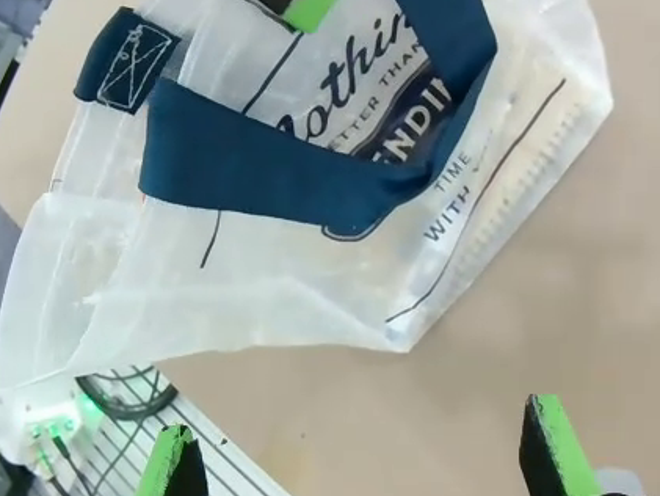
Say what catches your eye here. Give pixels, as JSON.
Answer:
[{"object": "dark blue lettering", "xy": [395, 104]}, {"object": "bag", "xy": [309, 192]}]

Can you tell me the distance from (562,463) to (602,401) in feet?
1.023

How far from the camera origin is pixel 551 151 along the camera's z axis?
14.43 inches

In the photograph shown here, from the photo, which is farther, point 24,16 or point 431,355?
point 24,16

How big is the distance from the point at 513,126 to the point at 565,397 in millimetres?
190

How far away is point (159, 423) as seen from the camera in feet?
2.099

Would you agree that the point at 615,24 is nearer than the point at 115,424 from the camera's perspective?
Yes

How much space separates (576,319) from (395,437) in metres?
0.162

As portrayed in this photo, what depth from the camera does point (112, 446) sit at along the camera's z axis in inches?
26.49

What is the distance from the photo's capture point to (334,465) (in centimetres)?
43.9

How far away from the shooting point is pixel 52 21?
66.4 centimetres

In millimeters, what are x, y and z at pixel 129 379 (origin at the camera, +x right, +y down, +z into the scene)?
(-252, 164, 676)

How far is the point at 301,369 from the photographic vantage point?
46.6 cm

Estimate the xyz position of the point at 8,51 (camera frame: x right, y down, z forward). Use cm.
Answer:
(-109.7, -70.5, 169.1)

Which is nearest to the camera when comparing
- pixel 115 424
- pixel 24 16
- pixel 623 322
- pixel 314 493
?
pixel 623 322

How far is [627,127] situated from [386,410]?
11.09 inches

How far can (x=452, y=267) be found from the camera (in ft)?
1.256

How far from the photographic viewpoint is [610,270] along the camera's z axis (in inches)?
14.64
